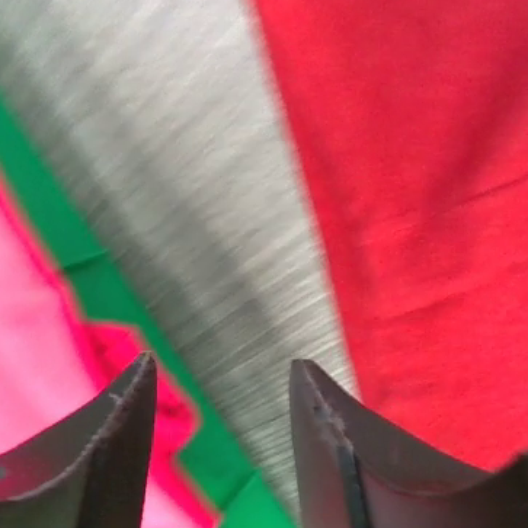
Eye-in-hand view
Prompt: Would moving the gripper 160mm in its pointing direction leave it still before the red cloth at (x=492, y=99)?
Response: no

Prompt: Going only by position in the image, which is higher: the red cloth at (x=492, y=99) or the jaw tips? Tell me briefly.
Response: In the image, the red cloth at (x=492, y=99) appears higher than the jaw tips.

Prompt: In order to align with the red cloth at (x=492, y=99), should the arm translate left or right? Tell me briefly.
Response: That's right.

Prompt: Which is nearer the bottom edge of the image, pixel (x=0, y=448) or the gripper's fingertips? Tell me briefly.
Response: Pixel (x=0, y=448) is nearer the bottom of the image than the gripper's fingertips.

